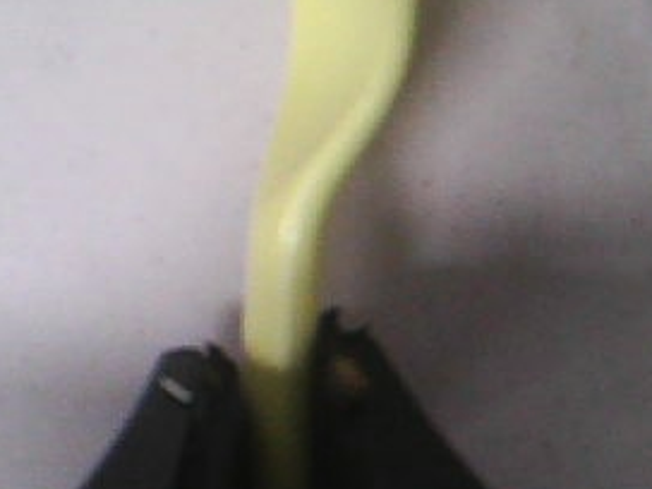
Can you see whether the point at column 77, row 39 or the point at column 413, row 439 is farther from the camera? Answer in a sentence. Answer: Of the point at column 77, row 39 and the point at column 413, row 439, the camera is farther from the point at column 77, row 39.
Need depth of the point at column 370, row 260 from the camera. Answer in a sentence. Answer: In camera coordinates, the point at column 370, row 260 has a depth of 132 mm.
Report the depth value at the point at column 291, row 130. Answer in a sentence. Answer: The distance from the camera to the point at column 291, row 130 is 120 mm.
